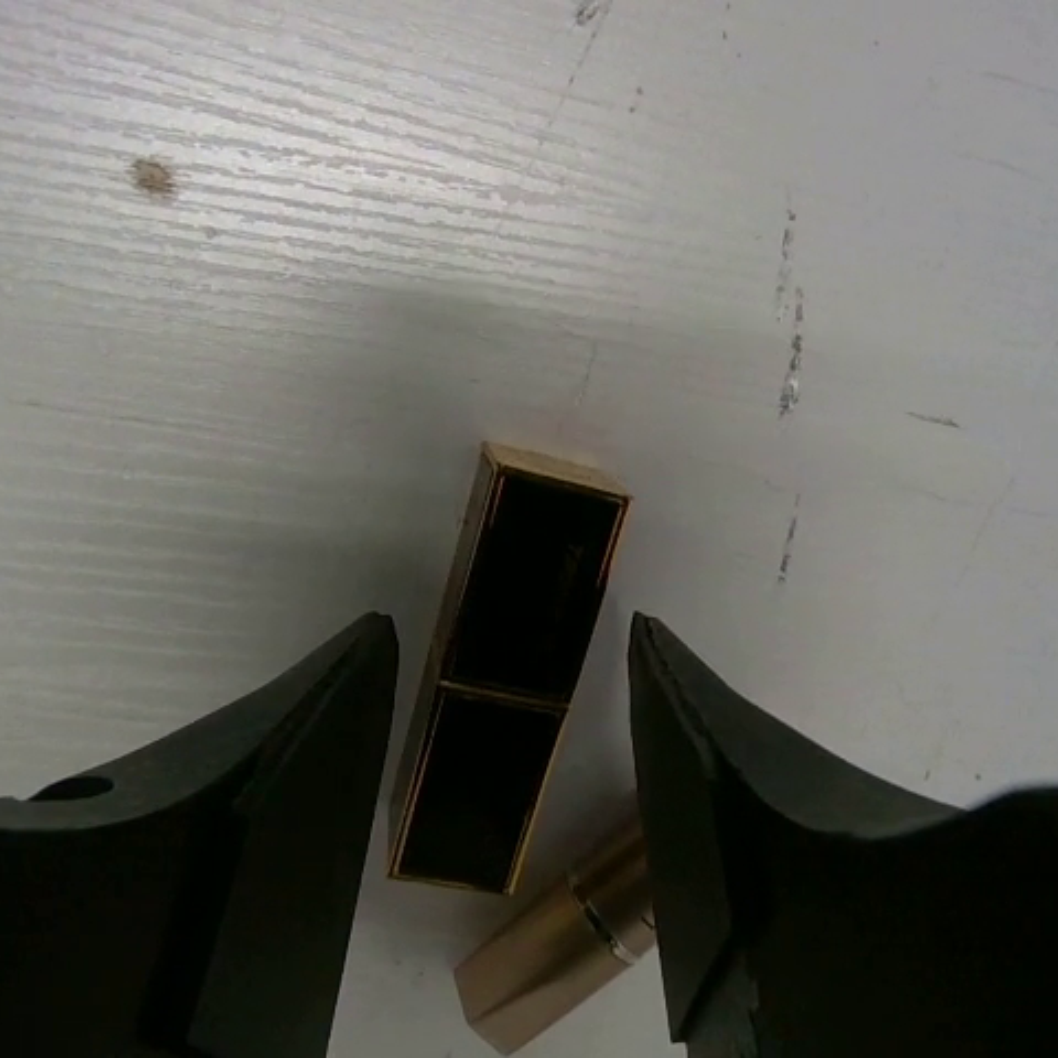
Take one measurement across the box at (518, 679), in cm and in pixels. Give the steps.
Physical size: about 2.4 cm
Endpoints: (431, 656), (572, 693)
Apparent size = sqrt((572 - 431)^2 + (693 - 656)^2) = 146 px
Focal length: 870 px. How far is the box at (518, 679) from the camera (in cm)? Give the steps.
Depth = focal length * physical size / apparent size = 870 * 2.4 / 146 = 14.3 cm
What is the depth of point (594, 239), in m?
0.146
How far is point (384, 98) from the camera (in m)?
0.135
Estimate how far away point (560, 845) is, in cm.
17.4
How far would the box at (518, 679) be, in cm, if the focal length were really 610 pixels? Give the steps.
Depth = focal length * physical size / apparent size = 610 * 2.4 / 146 = 10.0 cm
